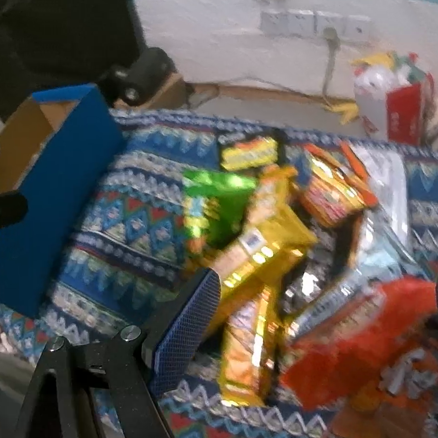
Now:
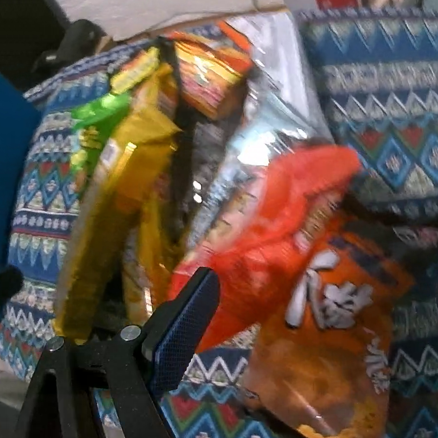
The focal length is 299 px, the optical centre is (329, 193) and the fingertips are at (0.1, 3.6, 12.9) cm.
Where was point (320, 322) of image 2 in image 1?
[406, 393]
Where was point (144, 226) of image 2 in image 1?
[264, 303]
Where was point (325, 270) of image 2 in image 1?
[415, 360]
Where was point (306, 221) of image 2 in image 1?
[407, 328]
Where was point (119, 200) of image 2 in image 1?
[254, 282]
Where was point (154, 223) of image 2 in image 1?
[272, 302]
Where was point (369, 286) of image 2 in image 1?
[437, 373]
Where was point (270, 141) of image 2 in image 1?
[389, 268]
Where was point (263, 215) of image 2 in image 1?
[380, 320]
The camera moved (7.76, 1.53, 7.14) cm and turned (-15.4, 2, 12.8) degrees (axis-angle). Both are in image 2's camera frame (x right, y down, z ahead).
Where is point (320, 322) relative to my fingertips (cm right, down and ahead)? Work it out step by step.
In image 1: (406, 393)
Lens distortion: too large to triangulate
Depth by eye: about 13.7 cm
Right of the camera: about -0.4 cm
Down from the camera: about 6.3 cm
Offset = (right, down, depth) - fingertips = (-0.4, 6.3, 13.7) - (0.1, 3.6, 12.9) = (-0.5, 2.7, 0.8) cm
Between the fingers? no
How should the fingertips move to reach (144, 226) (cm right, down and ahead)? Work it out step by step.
In image 1: (264, 303)
Lens distortion: too large to triangulate
Depth by eye: about 17.2 cm
Right of the camera: about -12.4 cm
Down from the camera: about 2.2 cm
Offset = (right, down, depth) - fingertips = (-12.4, 2.2, 17.2) - (0.1, 3.6, 12.9) = (-12.5, -1.4, 4.3) cm
Between the fingers? no
